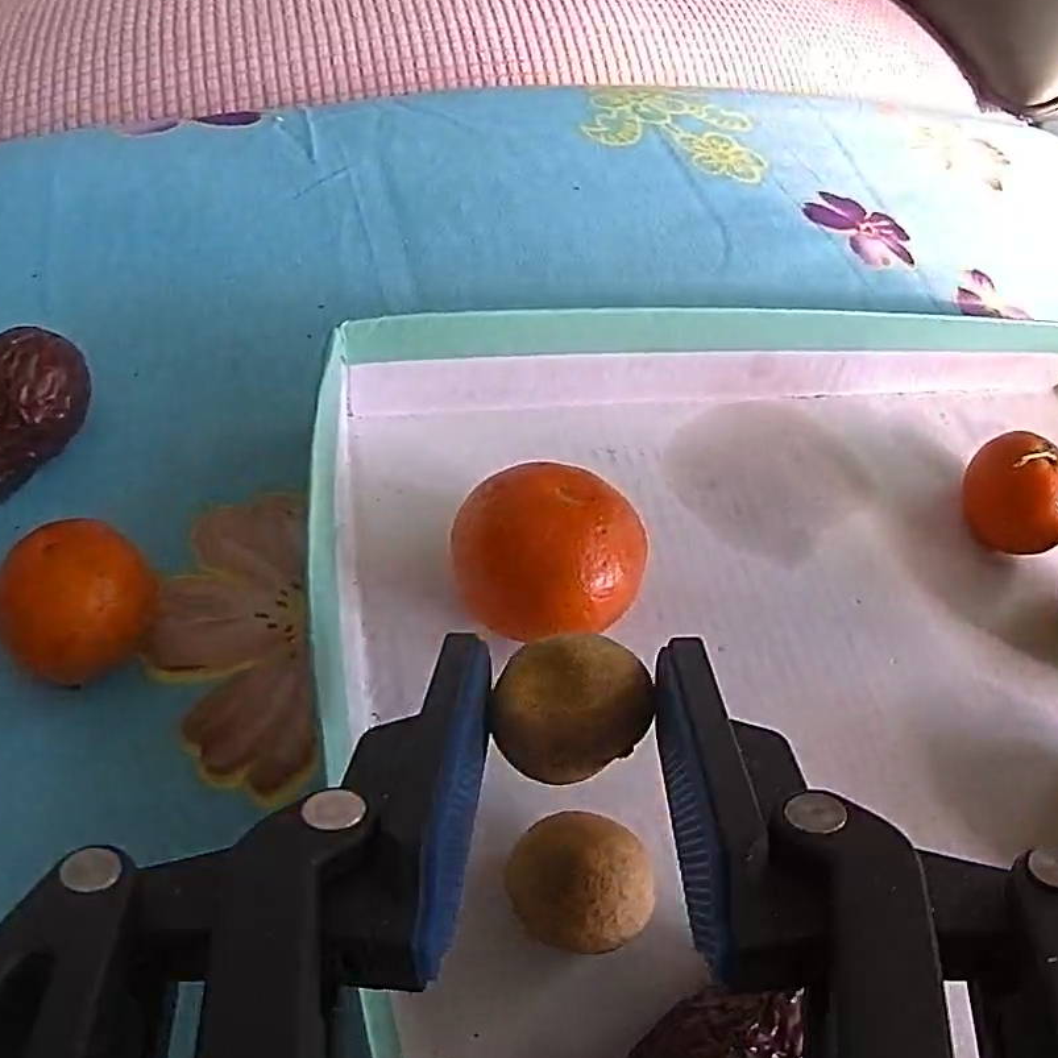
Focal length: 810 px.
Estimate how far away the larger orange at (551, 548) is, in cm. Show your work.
Physical size ≈ 3.9 cm
Edges: (451, 558), (646, 539)
Size in pixels = √((646 − 451)² + (558 − 539)²) = 196 px
Distance from the camera = focal length × physical size ÷ size in pixels = 810 × 3.9 ÷ 196 = 16.1 cm
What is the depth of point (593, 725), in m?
0.110
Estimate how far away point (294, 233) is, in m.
0.235
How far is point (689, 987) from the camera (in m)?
0.129
